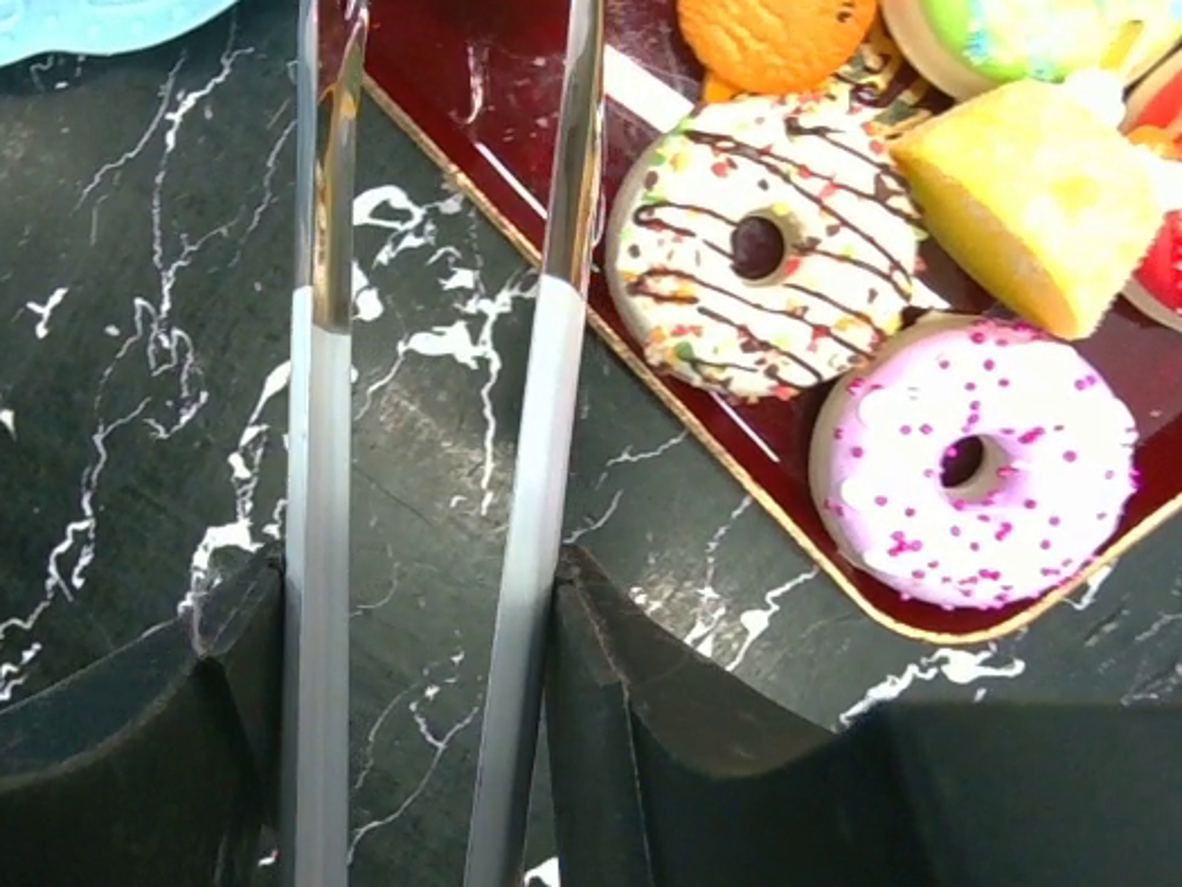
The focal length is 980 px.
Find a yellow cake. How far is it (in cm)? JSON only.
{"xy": [1036, 201], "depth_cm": 18.4}
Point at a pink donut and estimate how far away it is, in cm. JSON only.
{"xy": [978, 462], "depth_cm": 24.2}
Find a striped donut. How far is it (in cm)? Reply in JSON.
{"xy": [757, 244], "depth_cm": 23.7}
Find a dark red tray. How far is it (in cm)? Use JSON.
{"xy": [509, 86], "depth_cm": 24.4}
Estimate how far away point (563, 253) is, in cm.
13.2
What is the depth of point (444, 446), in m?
0.267
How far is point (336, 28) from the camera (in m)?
0.143
